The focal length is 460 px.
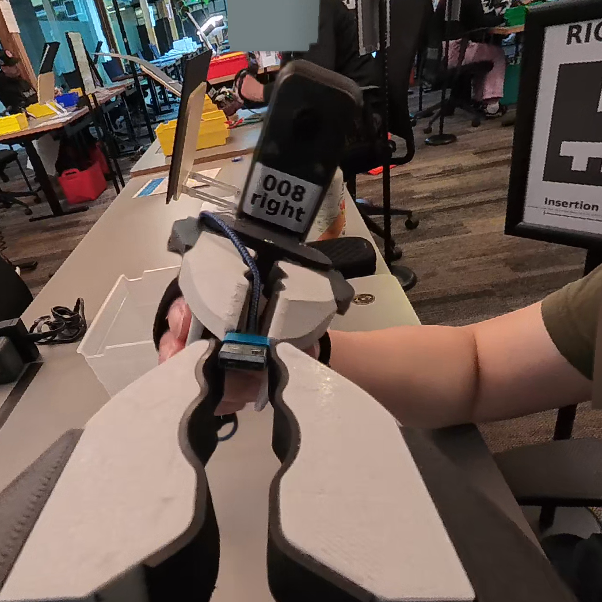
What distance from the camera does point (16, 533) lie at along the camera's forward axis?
0.062 meters

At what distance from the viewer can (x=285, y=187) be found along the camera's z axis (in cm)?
27.3

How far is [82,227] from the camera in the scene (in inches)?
151.61

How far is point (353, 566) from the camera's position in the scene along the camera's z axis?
63 mm

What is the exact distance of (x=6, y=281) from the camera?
3.798 ft

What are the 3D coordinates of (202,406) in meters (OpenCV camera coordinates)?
(-0.022, 0.023, 0.096)

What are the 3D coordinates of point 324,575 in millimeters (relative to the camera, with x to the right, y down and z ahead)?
(3, 40, 61)

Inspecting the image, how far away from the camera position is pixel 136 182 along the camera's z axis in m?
1.805

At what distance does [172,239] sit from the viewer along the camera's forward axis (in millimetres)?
208

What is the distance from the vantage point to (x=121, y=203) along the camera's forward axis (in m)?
1.580

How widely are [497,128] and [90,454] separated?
4.842 metres

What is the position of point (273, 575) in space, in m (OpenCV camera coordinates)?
(-0.005, 0.044, 0.068)

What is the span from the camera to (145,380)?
103 millimetres
